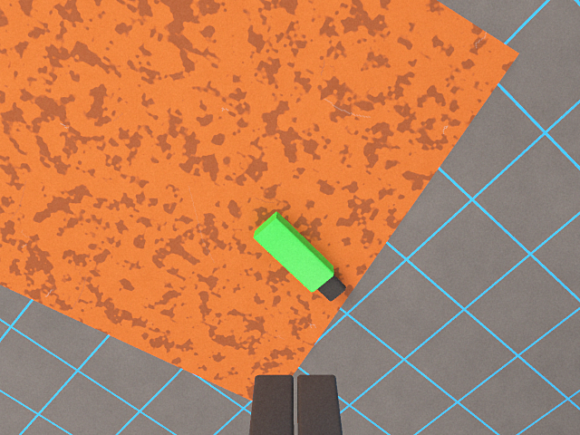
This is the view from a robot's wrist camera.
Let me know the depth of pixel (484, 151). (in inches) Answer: approximately 8.4 inches
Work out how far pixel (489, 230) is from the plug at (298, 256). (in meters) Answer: approximately 0.085 meters
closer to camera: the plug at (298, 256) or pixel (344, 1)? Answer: pixel (344, 1)
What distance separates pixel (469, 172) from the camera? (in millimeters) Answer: approximately 216 millimeters
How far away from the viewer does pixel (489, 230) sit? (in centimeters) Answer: approximately 22.6 centimeters
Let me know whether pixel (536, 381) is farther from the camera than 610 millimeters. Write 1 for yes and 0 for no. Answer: 0
